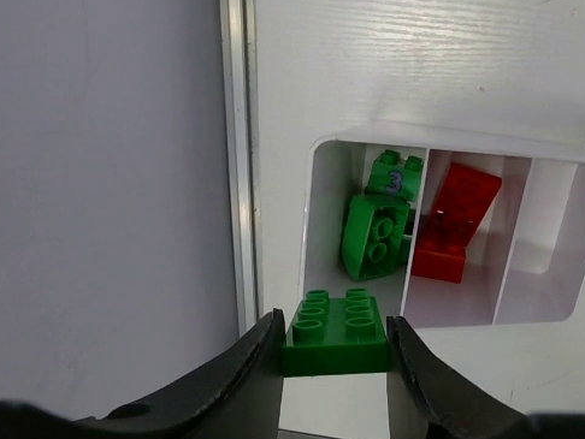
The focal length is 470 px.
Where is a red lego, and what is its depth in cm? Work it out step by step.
Pixel: (468, 191)
Opposite edges: (431, 278), (476, 170)
Size in the image = √((476 − 431)² + (278 − 170)²) = 117 px
True size ≈ 7.3 cm
Distance = focal length × true size ÷ size in the image = 470 × 7.3 ÷ 117 = 29.3 cm
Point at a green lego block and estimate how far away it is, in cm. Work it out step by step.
Pixel: (377, 217)
Opposite edges: (363, 280), (382, 195)
Size in the image = √((382 − 363)² + (280 − 195)²) = 87 px
True size ≈ 5.2 cm
Distance = focal length × true size ÷ size in the image = 470 × 5.2 ÷ 87 = 28.1 cm
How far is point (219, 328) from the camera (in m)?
0.402
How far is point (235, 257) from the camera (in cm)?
40.1
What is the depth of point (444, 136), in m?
0.304
